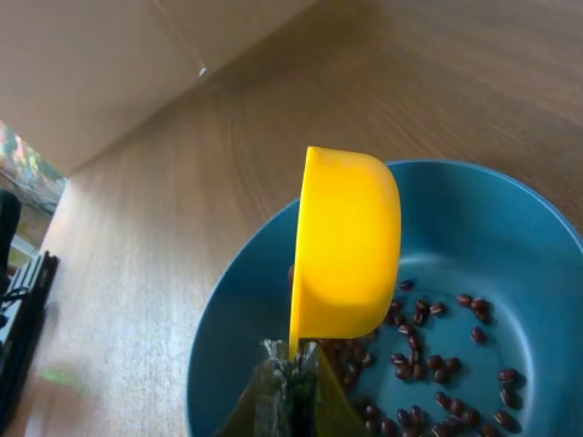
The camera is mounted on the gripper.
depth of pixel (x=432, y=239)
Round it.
22 cm

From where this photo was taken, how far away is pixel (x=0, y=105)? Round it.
80 cm

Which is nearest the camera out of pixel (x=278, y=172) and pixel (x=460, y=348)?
pixel (x=460, y=348)

